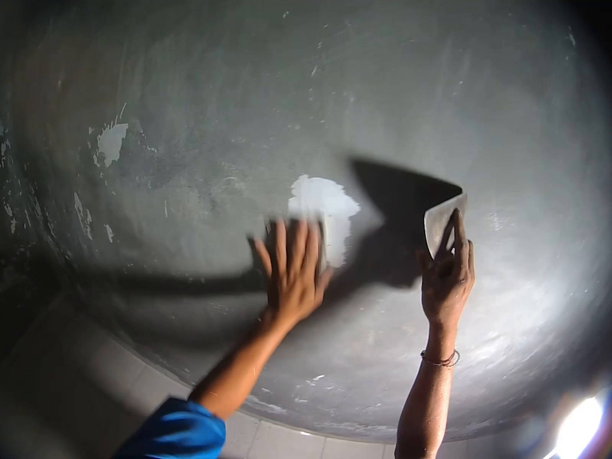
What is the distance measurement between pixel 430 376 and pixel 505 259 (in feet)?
0.733

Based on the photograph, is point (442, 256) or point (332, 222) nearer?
point (442, 256)

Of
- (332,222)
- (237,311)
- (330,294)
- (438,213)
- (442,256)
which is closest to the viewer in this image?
(438,213)

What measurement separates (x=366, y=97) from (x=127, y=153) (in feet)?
1.360

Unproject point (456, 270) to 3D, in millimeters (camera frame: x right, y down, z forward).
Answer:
(182, 47, 238)

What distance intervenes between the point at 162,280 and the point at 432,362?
591 mm

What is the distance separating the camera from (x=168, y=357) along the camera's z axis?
2.833 feet

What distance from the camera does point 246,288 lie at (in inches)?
16.82

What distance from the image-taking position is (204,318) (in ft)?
1.771

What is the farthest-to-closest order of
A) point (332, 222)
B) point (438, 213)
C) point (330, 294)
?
1. point (330, 294)
2. point (332, 222)
3. point (438, 213)

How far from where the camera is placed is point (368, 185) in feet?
0.940

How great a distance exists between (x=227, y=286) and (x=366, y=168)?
336mm

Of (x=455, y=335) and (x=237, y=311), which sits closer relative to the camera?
(x=455, y=335)

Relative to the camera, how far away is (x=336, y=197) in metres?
0.304

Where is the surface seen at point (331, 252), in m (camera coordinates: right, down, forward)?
(0.038, 0.033, 0.345)

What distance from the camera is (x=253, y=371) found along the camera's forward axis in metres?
0.310

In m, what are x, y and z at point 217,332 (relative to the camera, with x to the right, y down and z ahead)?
(-0.240, 0.286, 0.573)

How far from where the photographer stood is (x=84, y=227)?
503 mm

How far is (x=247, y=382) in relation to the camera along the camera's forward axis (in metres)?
0.304

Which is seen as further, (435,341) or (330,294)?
(330,294)

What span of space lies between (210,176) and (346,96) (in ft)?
0.728

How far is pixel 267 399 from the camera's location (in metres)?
0.766

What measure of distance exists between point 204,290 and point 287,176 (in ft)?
1.064
